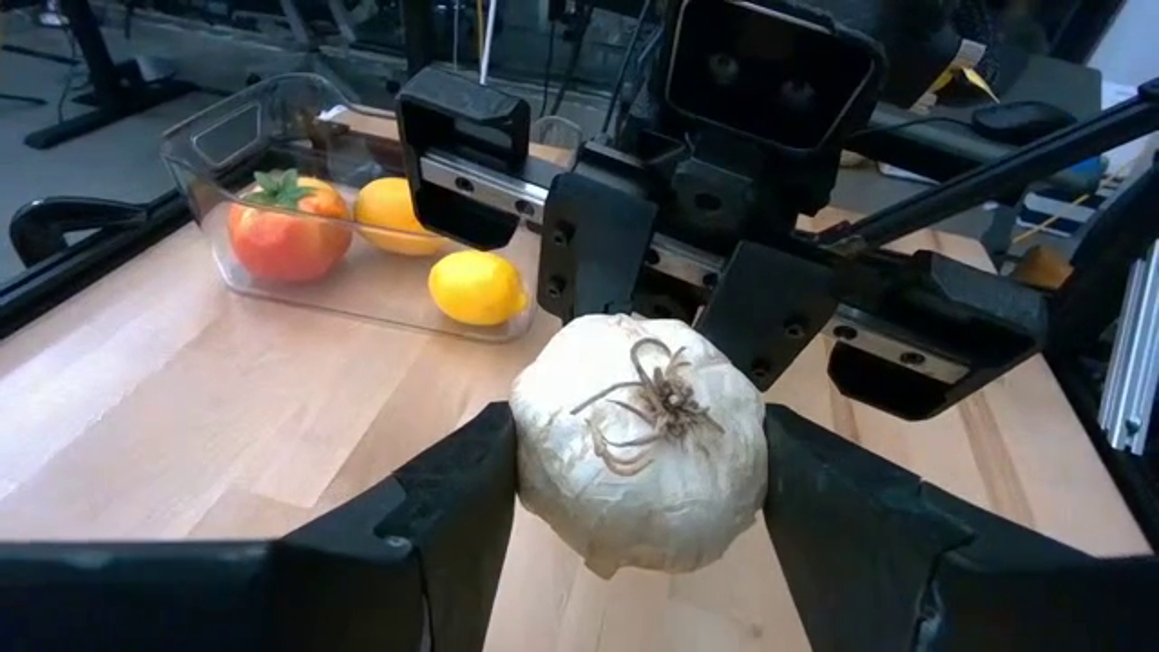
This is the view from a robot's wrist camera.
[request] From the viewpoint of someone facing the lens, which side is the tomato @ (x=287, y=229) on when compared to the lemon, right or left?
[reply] right
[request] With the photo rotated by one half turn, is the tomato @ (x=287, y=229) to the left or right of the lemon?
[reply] right
